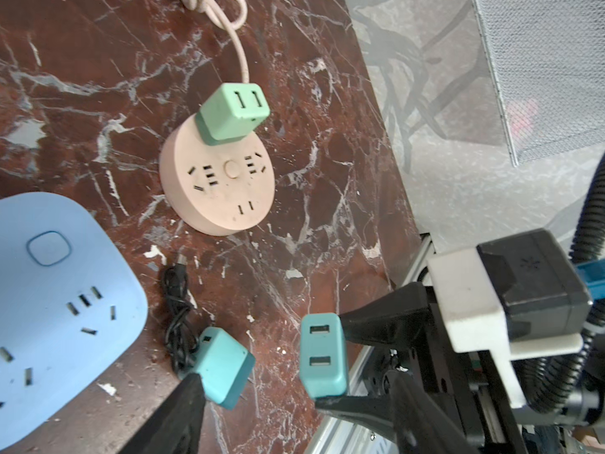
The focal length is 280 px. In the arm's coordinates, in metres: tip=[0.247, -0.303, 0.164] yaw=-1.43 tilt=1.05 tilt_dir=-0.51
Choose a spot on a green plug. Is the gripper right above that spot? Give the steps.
Green plug: pixel (235, 109)
Going straight down, the gripper lands at: (133, 355)
Error right in the picture ≈ 0.017 m
Error up in the picture ≈ 0.156 m
Picture right, in the arm's axes = (cos(yaw), sin(yaw)) = (cos(-1.43), sin(-1.43)) = (0.140, -0.990)
Picture up, in the arm's axes = (-sin(yaw), cos(yaw)) = (0.990, 0.140)
Move = error right * picture right + error up * picture up = 0.017 * (0.140, -0.990) + 0.156 * (0.990, 0.140) = (0.157, 0.005) m
Target = tip + move = (0.247, -0.303) + (0.157, 0.005) = (0.404, -0.298) m
Length of the move = sqrt(0.157^2 + 0.005^2) = 0.157 m
Lined up (within 0.02 m)? 0.157 >= 0.02, so no
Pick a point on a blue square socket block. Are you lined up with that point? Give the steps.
Blue square socket block: pixel (324, 362)
Going straight down, the gripper lands at: (133, 355)
Error right in the picture ≈ 0.065 m
Error up in the picture ≈ -0.001 m
Picture right, in the arm's axes = (cos(yaw), sin(yaw)) = (cos(-1.43), sin(-1.43)) = (0.140, -0.990)
Picture up, in the arm's axes = (-sin(yaw), cos(yaw)) = (0.990, 0.140)
Move = error right * picture right + error up * picture up = 0.065 * (0.140, -0.990) + (-0.001) * (0.990, 0.140) = (0.008, -0.064) m
Target = tip + move = (0.247, -0.303) + (0.008, -0.064) = (0.255, -0.367) m
Length of the move = sqrt(0.008^2 + (-0.064)^2) = 0.064 m
Lined up (within 0.02 m)? 0.064 >= 0.02, so no
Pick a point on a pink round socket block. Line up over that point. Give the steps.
Pink round socket block: pixel (219, 178)
Going straight down, the gripper lands at: (133, 355)
Error right in the picture ≈ 0.035 m
Error up in the picture ≈ 0.128 m
Picture right, in the arm's axes = (cos(yaw), sin(yaw)) = (cos(-1.43), sin(-1.43)) = (0.140, -0.990)
Picture up, in the arm's axes = (-sin(yaw), cos(yaw)) = (0.990, 0.140)
Move = error right * picture right + error up * picture up = 0.035 * (0.140, -0.990) + 0.128 * (0.990, 0.140) = (0.132, -0.017) m
Target = tip + move = (0.247, -0.303) + (0.132, -0.017) = (0.379, -0.320) m
Length of the move = sqrt(0.132^2 + (-0.017)^2) = 0.133 m
Already lined up (within 0.02 m)? 0.133 >= 0.02, so no
